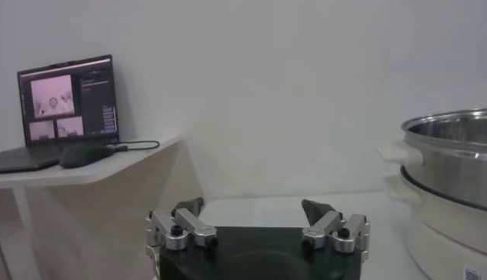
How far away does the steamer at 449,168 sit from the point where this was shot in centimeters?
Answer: Around 30.0 cm.
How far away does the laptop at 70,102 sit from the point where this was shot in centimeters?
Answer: Around 73.9 cm.
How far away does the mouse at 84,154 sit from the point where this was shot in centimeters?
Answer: Around 49.5 cm.
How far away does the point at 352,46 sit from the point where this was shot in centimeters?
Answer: Around 63.2 cm.
